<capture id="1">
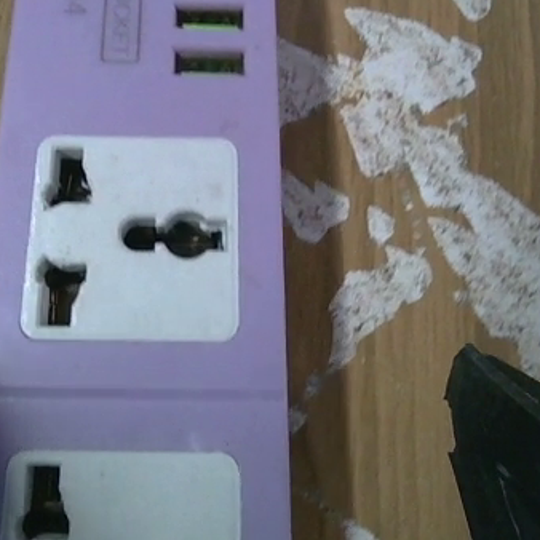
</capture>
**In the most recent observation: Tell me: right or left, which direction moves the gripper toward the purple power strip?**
left

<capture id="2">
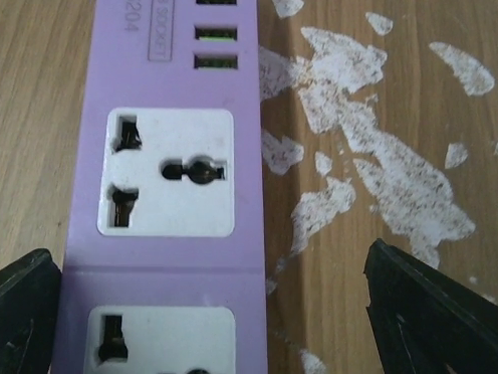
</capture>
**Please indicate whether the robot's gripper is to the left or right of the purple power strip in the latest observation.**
right

